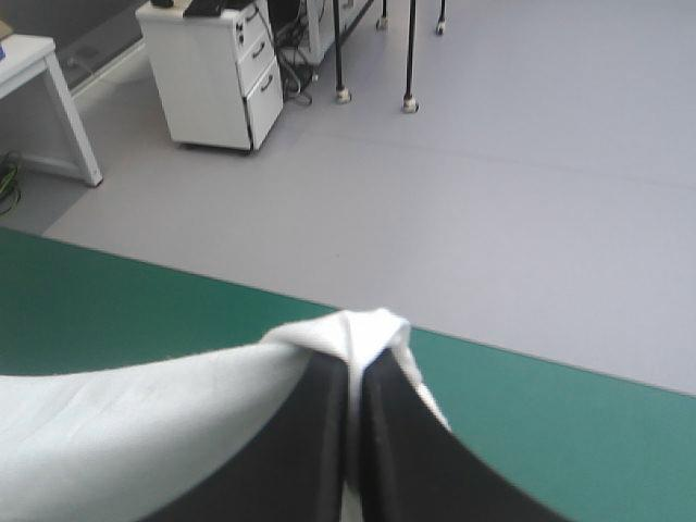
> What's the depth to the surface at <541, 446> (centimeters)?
57.7 centimeters
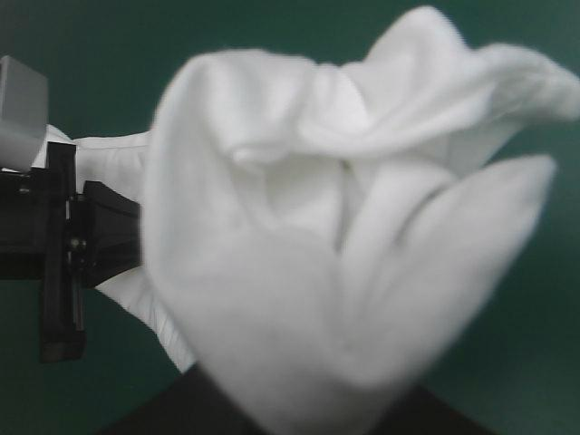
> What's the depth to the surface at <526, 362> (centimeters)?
20.1 centimeters
